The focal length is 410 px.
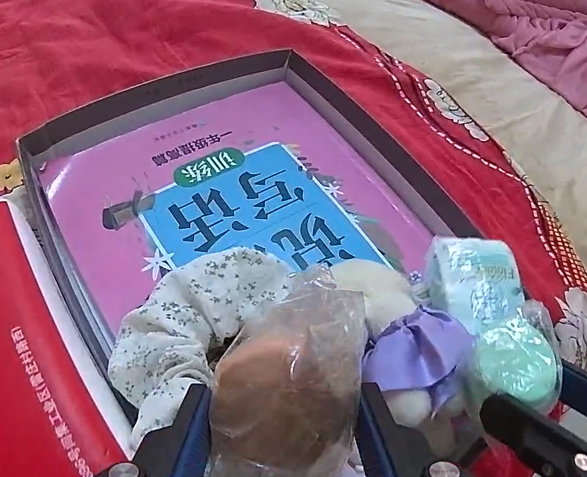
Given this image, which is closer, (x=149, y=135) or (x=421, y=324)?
(x=421, y=324)

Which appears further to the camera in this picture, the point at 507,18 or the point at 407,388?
the point at 507,18

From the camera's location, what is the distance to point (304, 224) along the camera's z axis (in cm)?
25.5

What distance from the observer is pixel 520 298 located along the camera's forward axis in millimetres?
196

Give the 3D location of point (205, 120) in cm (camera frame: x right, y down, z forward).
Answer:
(-6.3, -8.7, 28.7)

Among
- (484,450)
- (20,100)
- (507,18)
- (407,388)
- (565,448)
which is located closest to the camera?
(565,448)

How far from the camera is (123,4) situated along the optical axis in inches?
13.98

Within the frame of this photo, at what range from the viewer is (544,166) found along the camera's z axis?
0.374 m

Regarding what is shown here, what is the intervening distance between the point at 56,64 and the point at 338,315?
34.8cm

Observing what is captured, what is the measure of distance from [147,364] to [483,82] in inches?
18.86

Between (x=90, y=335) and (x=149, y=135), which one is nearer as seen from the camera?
(x=90, y=335)

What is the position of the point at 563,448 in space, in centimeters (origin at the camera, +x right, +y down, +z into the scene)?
(9.4, 6.9, 10.4)

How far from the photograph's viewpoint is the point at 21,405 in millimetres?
100

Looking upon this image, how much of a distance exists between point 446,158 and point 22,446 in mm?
344

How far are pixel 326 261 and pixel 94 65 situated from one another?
26.7 cm

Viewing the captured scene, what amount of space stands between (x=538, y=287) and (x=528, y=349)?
15.3 centimetres

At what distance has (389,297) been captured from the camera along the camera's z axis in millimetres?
185

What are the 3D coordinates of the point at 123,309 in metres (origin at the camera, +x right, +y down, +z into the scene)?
(-0.091, 0.036, 0.202)

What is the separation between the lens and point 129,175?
0.248 metres

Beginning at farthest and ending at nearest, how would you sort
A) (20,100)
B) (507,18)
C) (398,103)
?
(507,18)
(398,103)
(20,100)

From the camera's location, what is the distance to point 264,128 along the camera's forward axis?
0.295 meters

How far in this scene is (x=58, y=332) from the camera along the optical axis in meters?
0.120

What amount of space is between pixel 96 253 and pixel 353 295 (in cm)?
16.0
